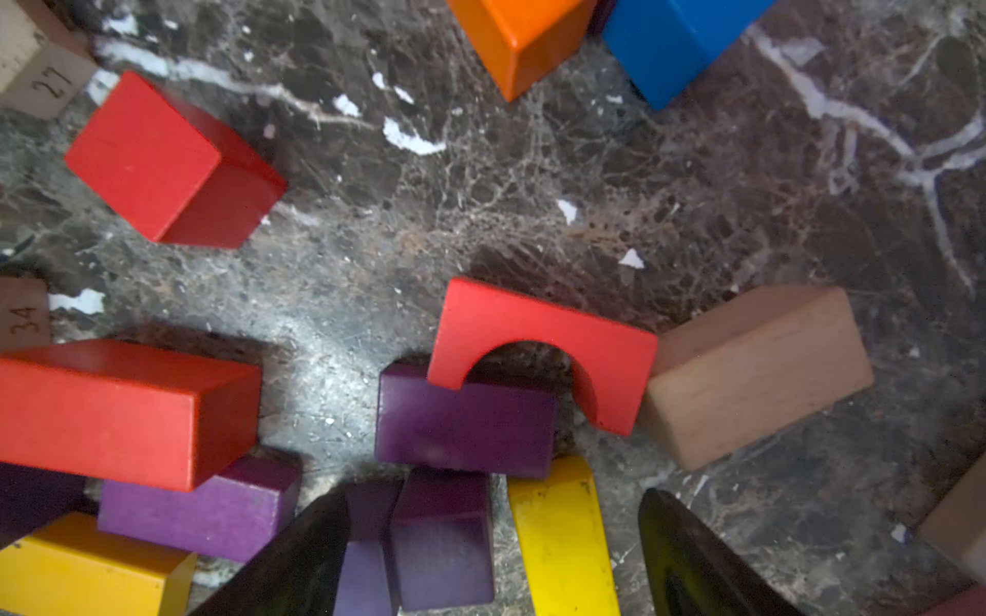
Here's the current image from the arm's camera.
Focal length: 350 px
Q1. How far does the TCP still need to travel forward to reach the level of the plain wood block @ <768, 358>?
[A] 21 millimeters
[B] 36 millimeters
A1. A

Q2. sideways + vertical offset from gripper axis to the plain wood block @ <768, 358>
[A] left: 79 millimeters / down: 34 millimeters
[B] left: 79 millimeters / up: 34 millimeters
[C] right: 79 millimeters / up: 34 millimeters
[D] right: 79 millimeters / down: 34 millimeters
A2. C

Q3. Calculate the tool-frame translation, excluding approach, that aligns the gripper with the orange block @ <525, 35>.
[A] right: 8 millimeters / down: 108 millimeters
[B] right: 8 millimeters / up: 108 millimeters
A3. B

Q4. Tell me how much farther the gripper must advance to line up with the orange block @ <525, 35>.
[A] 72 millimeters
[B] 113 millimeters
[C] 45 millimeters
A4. C

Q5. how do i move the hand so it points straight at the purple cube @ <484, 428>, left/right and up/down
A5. Left: 2 millimeters / up: 7 millimeters.

